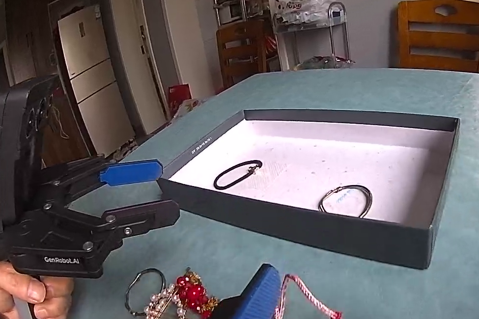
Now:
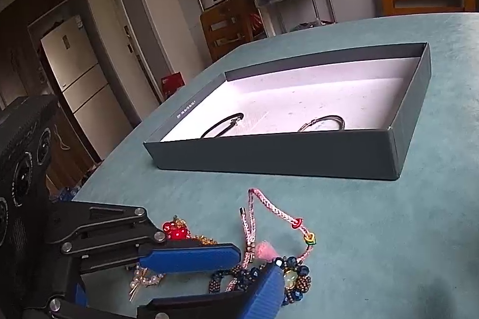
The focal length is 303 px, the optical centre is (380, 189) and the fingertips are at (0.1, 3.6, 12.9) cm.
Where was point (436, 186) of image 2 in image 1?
[462, 280]
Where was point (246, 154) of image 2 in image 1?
[270, 219]
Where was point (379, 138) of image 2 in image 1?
[417, 234]
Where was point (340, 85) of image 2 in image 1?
[365, 148]
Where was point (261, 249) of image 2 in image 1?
out of view
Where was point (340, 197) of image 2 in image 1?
[370, 281]
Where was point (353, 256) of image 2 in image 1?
out of view
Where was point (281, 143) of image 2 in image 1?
[311, 219]
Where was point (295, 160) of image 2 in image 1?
[324, 237]
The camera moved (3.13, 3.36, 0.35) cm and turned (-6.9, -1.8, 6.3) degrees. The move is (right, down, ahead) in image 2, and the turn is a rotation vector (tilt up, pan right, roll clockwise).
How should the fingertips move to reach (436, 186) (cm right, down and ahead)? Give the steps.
Same point in image 1: (462, 280)
Lens distortion: too large to triangulate
Estimated depth ≈ 19.6 cm
Right of the camera = (x - centre x) · depth / focal length = (436 - 380) · 19.6 / 303 = 3.6 cm
Down from the camera = (y - centre y) · depth / focal length = (186 - 189) · 19.6 / 303 = -0.2 cm
Offset = (right, down, depth) - fingertips = (3.6, -0.2, 19.6) - (0.1, 3.6, 12.9) = (3.5, -3.8, 6.7) cm
Would closing now pinch that exact spot? no
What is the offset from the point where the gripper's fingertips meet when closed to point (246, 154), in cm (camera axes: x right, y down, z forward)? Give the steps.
Same point in image 1: (270, 219)
Lens distortion: too large to triangulate
Estimated depth ≈ 22.6 cm
Right of the camera ≈ -10.8 cm
Down from the camera ≈ -2.8 cm
Offset = (right, down, depth) - fingertips = (-10.8, -2.8, 22.6) - (0.1, 3.6, 12.9) = (-10.9, -6.4, 9.7) cm
Would closing now pinch that exact spot? no
